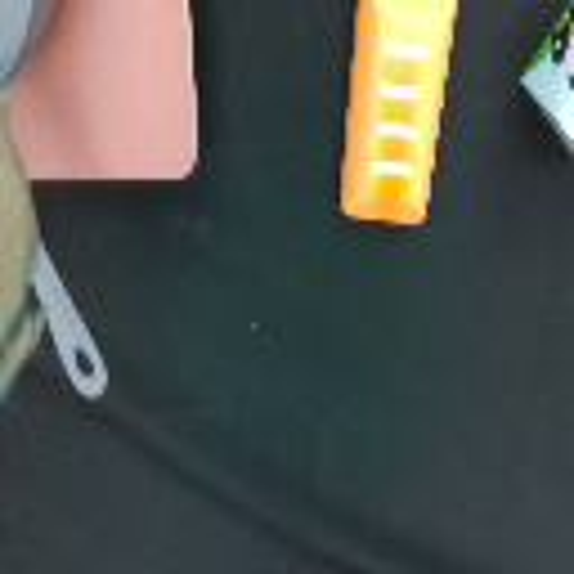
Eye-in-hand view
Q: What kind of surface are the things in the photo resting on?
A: A dark, cloth-like surface
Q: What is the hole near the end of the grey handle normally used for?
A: It is normally used for hanging the item on a hook.
Q: I'd like the distance from the camera to the point seen at (401, 114). In mm, please. Answer in JSON.
A: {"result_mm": 286}
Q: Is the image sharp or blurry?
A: Blurry
